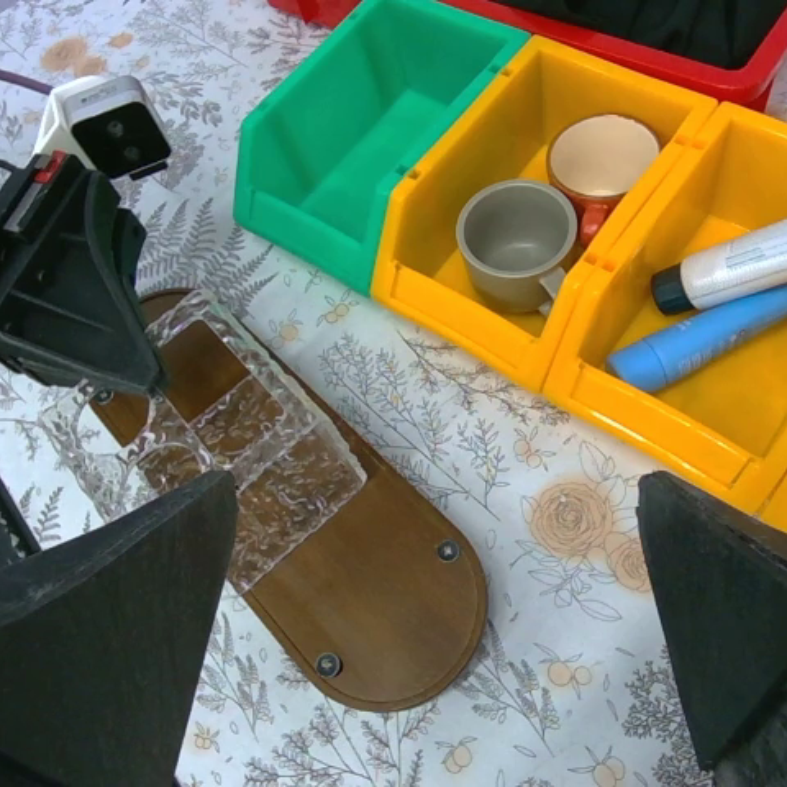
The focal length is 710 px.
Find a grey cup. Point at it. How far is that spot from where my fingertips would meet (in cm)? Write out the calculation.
Where the fingertips would meet: pixel (435, 489), depth: about 14.9 cm
Grey cup: pixel (517, 222), depth: about 41.3 cm
Ahead = object depth - fingertip depth = 41.3 - 14.9 = 26.4 cm
Right of the fingertips: about 4.6 cm
Down from the fingertips: about -12.3 cm
Total distance = sqrt(ahead^2 + right^2 + down^2) = sqrt(26.4^2 + 4.6^2 + (-12.3)^2) = 29.5 cm
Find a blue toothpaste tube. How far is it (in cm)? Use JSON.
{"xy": [671, 353], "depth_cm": 36.7}
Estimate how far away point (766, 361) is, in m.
0.39
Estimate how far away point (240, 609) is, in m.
0.38
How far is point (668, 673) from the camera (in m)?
0.33
